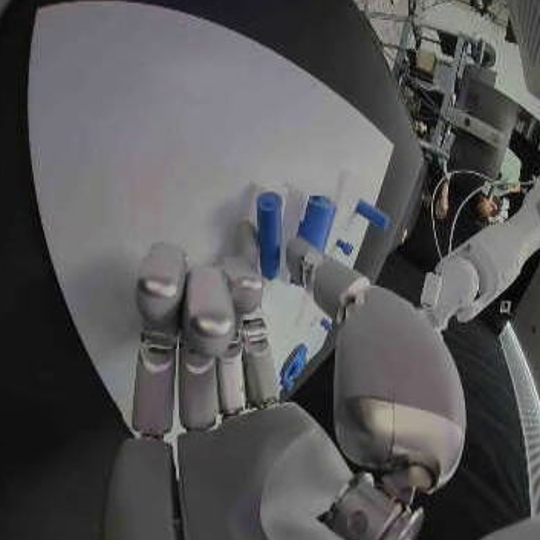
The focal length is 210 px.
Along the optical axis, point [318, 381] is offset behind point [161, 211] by 89.4 cm.
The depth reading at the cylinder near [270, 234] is 13.2 cm.
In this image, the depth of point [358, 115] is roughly 17.7 cm.
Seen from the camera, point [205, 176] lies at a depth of 10.5 cm.
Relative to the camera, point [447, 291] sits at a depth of 30.7 cm.
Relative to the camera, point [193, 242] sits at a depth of 11.8 cm.
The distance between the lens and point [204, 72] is 7.9 cm.
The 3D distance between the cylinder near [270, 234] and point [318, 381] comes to 101.7 cm.
